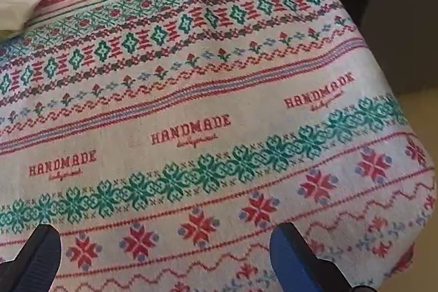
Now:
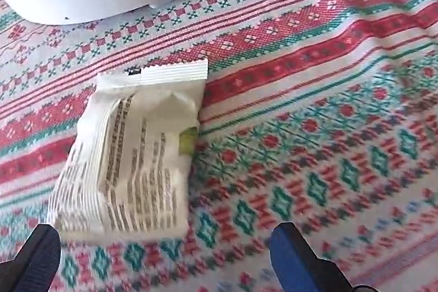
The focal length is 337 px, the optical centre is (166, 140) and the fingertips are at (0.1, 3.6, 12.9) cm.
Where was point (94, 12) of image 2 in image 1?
out of view
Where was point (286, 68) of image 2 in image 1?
out of view
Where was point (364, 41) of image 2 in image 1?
out of view
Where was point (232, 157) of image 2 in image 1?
[56, 32]
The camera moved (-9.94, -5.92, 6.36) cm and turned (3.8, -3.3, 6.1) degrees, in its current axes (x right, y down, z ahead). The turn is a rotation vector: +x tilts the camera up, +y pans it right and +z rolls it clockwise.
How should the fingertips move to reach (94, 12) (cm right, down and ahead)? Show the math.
Same point in image 1: out of view, so can't triangulate
Estimated depth ≈ 19.9 cm
Right of the camera ≈ -4.5 cm
Down from the camera ≈ -8.0 cm
From the fingertips = (right, down, depth) − fingertips = (-4.5, -8.0, 19.9) − (0.1, 3.6, 12.9) = (-4.6, -11.6, 7.0) cm
Would the fingertips close on that exact spot? no
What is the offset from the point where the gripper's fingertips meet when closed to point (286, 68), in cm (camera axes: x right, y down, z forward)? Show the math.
Same point in image 1: out of view, so can't triangulate
Estimated depth ≈ 16.8 cm
Right of the camera ≈ 6.3 cm
Down from the camera ≈ -3.8 cm
From the fingertips = (right, down, depth) − fingertips = (6.3, -3.8, 16.8) − (0.1, 3.6, 12.9) = (6.2, -7.4, 3.9) cm
Would the fingertips close on that exact spot? no
